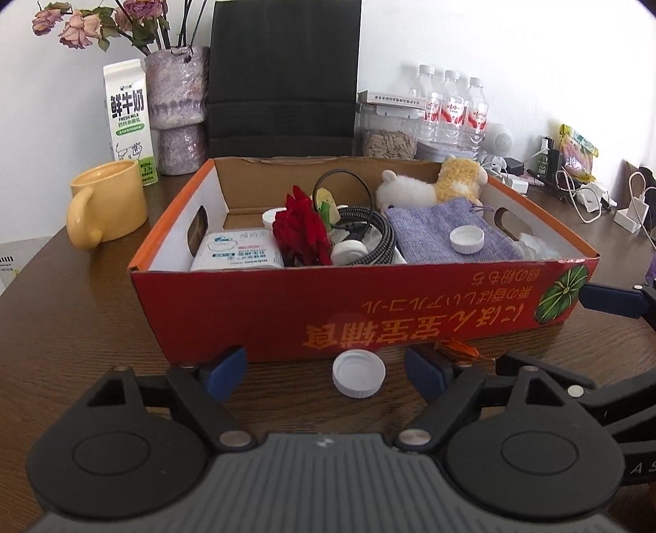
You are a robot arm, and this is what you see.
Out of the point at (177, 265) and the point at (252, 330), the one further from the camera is the point at (177, 265).
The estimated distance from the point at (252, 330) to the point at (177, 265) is 71 mm.
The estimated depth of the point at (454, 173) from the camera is 309 mm.
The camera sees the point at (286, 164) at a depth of 325 mm.
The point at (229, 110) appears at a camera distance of 449 mm.
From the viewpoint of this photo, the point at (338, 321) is 159 mm away.
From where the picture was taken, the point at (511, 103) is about 568 mm away.
